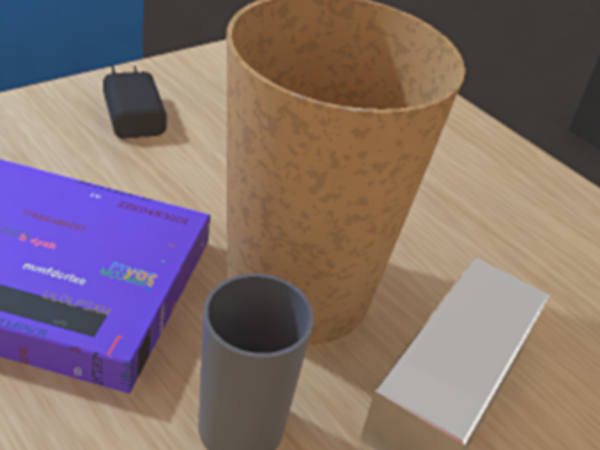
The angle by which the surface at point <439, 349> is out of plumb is 90°.
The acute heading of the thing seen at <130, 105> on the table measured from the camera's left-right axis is 71°.
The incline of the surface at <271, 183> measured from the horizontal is 85°.
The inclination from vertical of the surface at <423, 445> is 0°.
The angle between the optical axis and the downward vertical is 50°.
